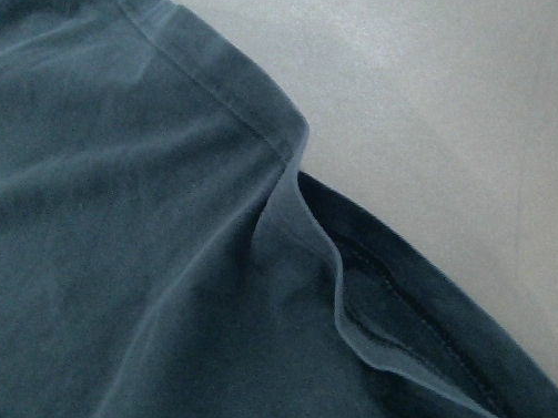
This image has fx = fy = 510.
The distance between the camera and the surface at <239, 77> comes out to twenty-three centimetres.
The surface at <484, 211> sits twenty centimetres from the camera.
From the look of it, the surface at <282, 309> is twenty-one centimetres from the camera.
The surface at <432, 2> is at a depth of twenty-four centimetres.
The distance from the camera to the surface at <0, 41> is thirty-one centimetres.
